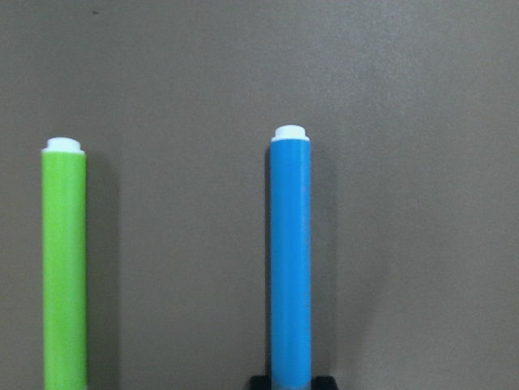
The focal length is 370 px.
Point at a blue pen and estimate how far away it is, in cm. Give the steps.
Position in the image: (290, 162)
Edge pixels: (270, 257), (309, 257)
Size in the image = 309 − 270 = 39 px
Physical size ≈ 1.5 cm
Distance = focal length × physical size ÷ size in the image = 370 × 1.5 ÷ 39 = 14.2 cm
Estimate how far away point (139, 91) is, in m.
0.155
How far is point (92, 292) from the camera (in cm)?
15.2
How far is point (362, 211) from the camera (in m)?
0.154
